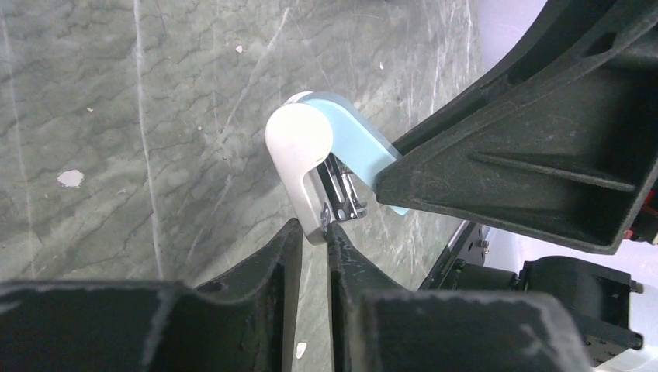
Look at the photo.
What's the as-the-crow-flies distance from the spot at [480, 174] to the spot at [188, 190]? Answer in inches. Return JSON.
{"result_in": 4.9}
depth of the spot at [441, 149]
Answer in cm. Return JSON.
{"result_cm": 11.6}
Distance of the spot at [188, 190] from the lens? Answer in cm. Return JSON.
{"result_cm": 15.5}
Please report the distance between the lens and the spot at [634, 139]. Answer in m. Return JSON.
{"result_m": 0.103}
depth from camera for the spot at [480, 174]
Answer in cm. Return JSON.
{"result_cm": 11.9}
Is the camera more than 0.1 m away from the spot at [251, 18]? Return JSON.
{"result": true}
